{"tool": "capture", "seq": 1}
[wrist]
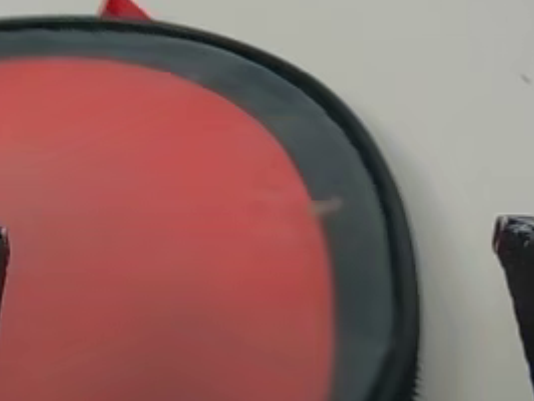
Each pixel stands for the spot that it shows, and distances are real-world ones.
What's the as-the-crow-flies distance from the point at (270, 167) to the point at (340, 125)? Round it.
Just about 2 cm.
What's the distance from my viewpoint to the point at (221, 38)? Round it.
21 cm or so.
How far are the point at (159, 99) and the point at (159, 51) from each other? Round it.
Approximately 2 cm.
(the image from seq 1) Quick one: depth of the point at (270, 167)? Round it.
Around 17 cm.
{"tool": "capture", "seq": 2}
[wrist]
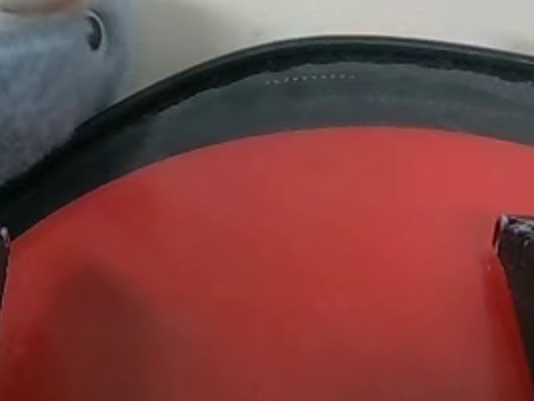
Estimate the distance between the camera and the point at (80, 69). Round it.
The point at (80, 69) sits about 13 cm away.
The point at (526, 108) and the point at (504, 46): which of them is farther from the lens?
The point at (504, 46) is deeper.
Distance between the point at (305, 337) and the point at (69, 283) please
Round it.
3 cm
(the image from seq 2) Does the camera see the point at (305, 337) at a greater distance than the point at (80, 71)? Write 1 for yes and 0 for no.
0
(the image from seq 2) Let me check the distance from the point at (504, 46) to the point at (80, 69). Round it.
approx 9 cm
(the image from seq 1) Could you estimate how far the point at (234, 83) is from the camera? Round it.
Somewhere near 20 cm.
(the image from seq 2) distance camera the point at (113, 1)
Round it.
Maybe 14 cm.
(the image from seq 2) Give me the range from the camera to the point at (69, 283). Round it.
Approximately 11 cm.
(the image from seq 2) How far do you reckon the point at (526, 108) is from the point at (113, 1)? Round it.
The distance is about 7 cm.
